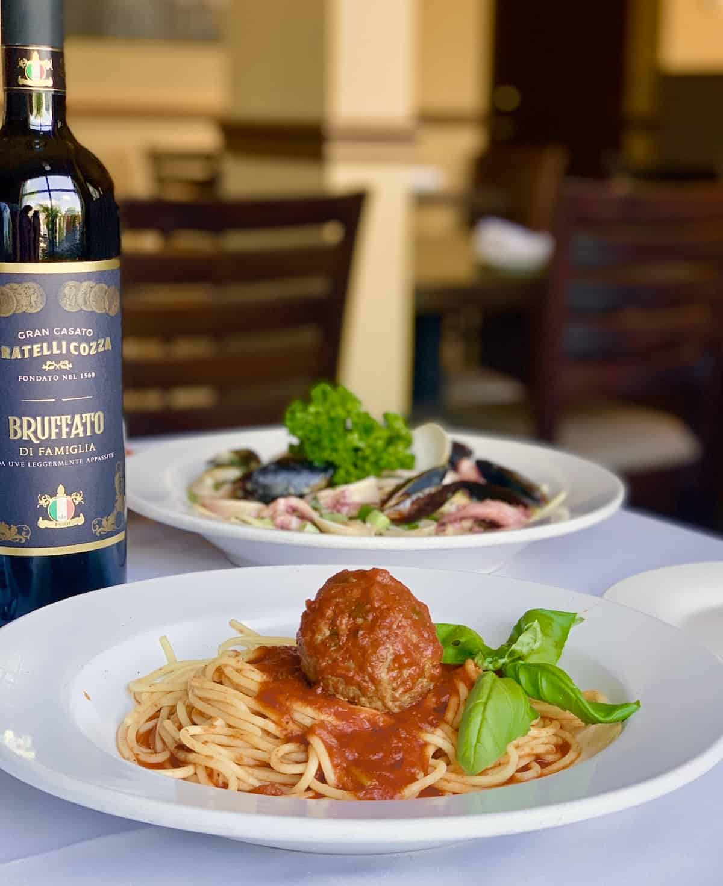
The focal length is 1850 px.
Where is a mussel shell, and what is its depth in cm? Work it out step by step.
Pixel: (446, 492)
Opposite edges: (384, 509), (527, 496)
Apparent span = sqrt((527 - 384)^2 + (509 - 496)^2) = 144 px
Real span ≈ 8.3 cm
Distance from the camera = focal length * real span / apparent span = 1850 * 8.3 / 144 = 106.6 cm
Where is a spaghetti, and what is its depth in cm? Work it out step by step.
Pixel: (319, 731)
Opposite edges: (131, 713), (578, 756)
Apparent span = sqrt((578 - 131)^2 + (756 - 713)^2) = 449 px
Real span ≈ 18.0 cm
Distance from the camera = focal length * real span / apparent span = 1850 * 18.0 / 449 = 74.2 cm
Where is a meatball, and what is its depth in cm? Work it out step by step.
Pixel: (369, 641)
Opposite edges: (316, 594), (428, 691)
Apparent span = sqrt((428 - 316)^2 + (691 - 594)^2) = 148 px
Real span ≈ 6.0 cm
Distance from the camera = focal length * real span / apparent span = 1850 * 6.0 / 148 = 75.0 cm
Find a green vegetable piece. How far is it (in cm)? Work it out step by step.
Pixel: (564, 693)
Opposite edges: (505, 666), (625, 718)
Apparent span = sqrt((625 - 505)^2 + (718 - 666)^2) = 131 px
Real span ≈ 5.2 cm
Distance from the camera = focal length * real span / apparent span = 1850 * 5.2 / 131 = 73.4 cm
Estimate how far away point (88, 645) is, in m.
0.797
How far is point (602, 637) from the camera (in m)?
0.817
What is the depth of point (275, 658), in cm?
79.0
